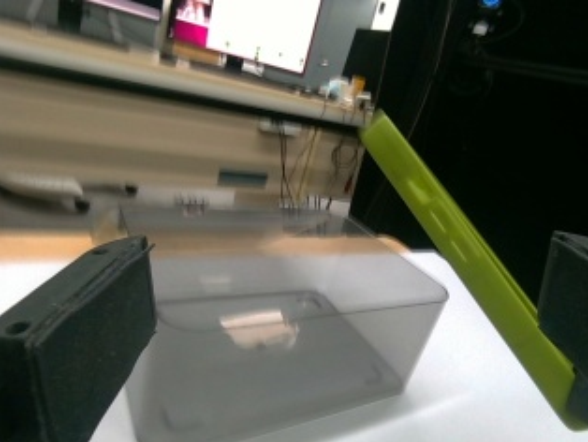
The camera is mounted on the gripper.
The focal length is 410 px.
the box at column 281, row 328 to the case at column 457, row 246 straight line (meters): 0.122
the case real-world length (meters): 0.126
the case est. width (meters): 0.014
